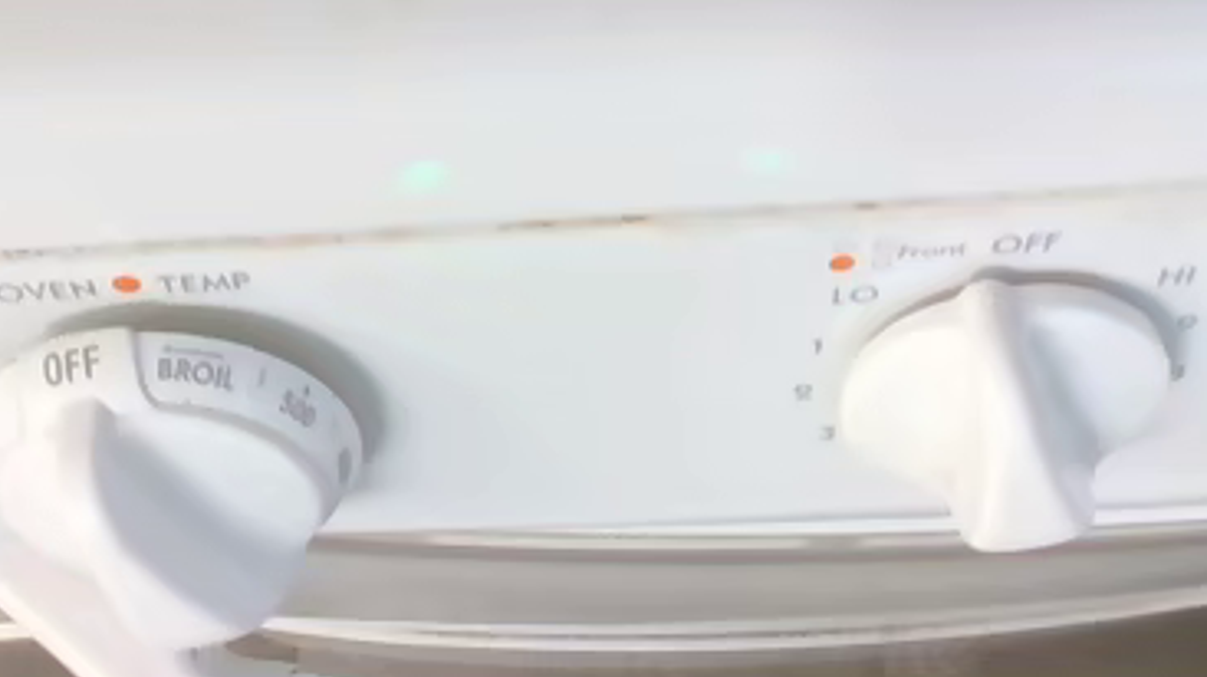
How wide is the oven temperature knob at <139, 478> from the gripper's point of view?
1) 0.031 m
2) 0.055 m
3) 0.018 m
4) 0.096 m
2) 0.055 m
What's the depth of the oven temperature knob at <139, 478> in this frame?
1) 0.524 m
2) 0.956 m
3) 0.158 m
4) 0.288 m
4) 0.288 m
